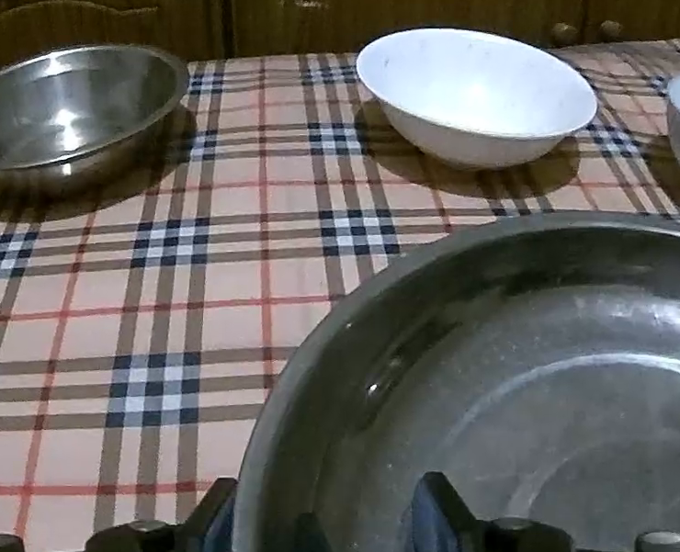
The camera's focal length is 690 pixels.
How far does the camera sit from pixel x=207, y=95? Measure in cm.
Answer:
The depth is 50.9 centimetres.
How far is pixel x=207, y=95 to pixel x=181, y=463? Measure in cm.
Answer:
That's roughly 32.8 centimetres.
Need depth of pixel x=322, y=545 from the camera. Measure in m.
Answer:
Pixel x=322, y=545 sits about 0.158 metres away.
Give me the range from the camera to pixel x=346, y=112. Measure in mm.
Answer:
The depth is 483 millimetres.
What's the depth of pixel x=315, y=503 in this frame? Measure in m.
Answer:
It's roughly 0.163 metres from the lens.
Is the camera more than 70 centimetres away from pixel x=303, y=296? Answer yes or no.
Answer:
No.
